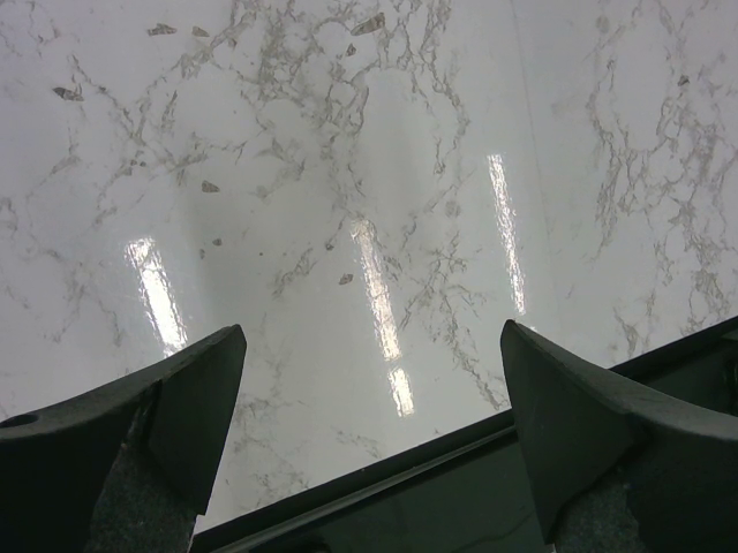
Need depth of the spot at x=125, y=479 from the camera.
0.079m.
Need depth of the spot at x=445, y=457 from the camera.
0.353m.
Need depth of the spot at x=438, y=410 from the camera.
0.345m.
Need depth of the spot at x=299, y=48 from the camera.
0.282m.
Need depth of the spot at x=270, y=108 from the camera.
0.281m.
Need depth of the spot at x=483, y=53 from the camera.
0.322m.
